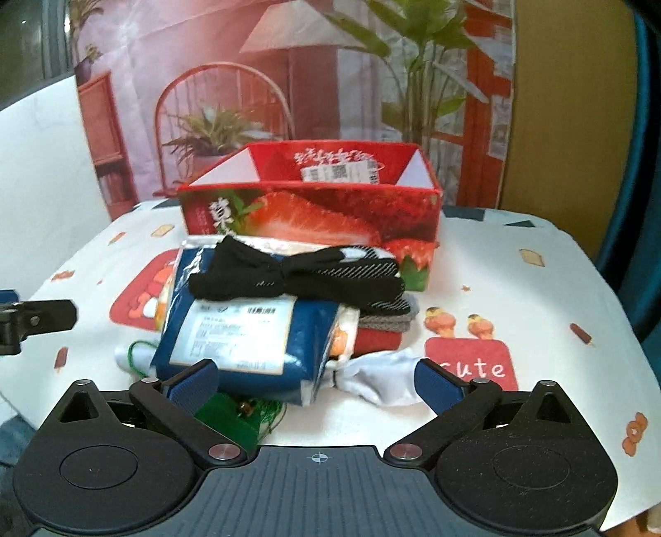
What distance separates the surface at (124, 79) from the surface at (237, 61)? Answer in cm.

About 38.1 cm.

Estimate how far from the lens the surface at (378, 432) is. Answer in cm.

About 23.1 cm.

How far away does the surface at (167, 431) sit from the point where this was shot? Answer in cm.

About 6.2 cm.

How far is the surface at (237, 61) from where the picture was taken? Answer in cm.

About 56.9 cm.

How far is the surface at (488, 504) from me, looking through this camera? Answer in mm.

About 37 mm.

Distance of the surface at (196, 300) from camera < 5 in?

No.

